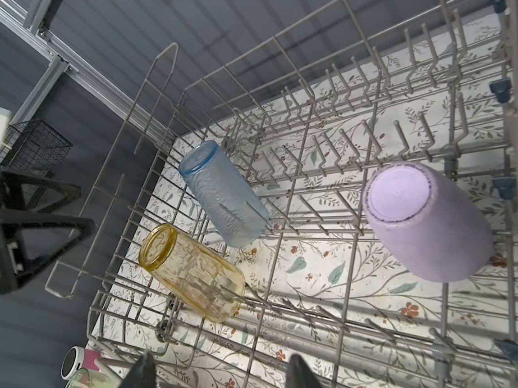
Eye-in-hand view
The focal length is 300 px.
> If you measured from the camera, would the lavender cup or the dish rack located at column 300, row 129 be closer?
lavender cup
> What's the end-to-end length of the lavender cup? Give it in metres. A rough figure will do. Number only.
0.12
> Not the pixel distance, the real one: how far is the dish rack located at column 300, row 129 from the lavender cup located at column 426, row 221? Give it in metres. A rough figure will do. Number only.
0.38
